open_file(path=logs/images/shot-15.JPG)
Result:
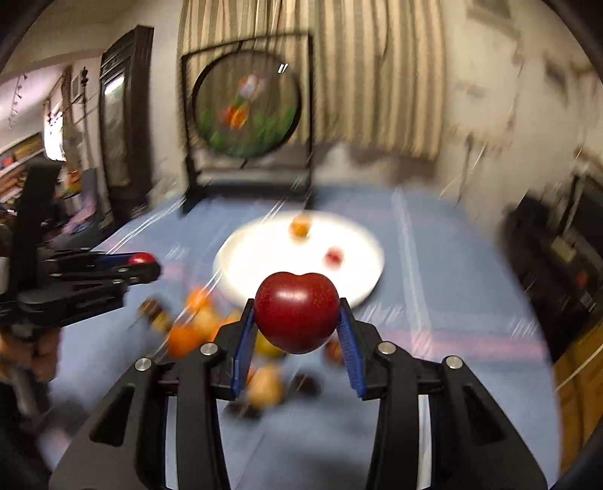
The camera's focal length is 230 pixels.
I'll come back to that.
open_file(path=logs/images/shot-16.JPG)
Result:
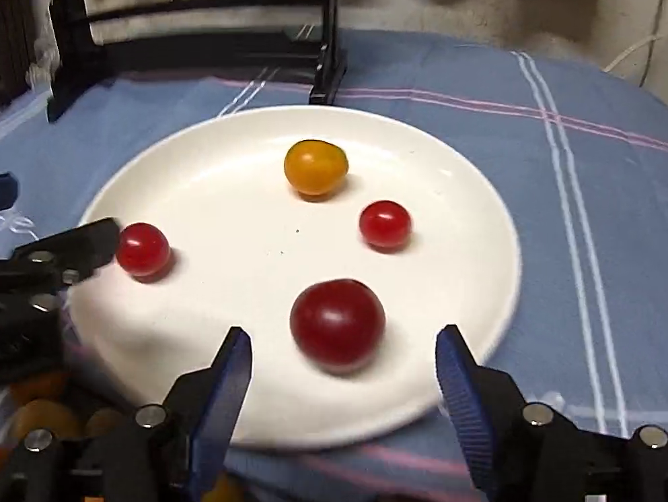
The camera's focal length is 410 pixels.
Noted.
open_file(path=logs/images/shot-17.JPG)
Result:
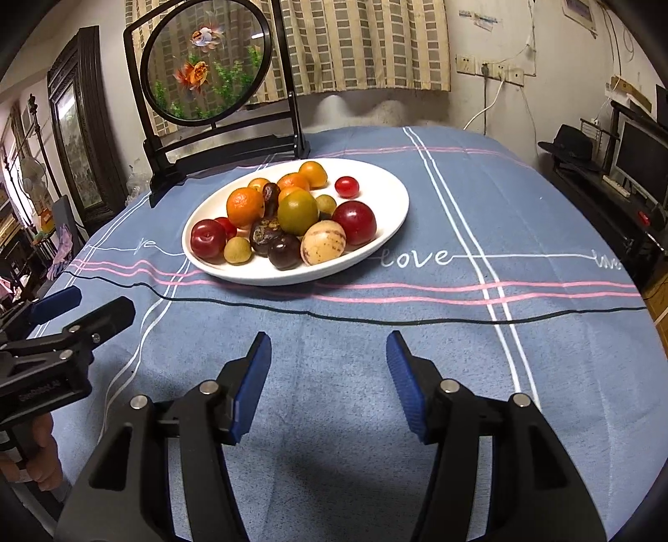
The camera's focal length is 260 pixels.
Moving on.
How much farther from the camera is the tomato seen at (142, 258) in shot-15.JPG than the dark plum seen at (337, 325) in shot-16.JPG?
3.0 cm.
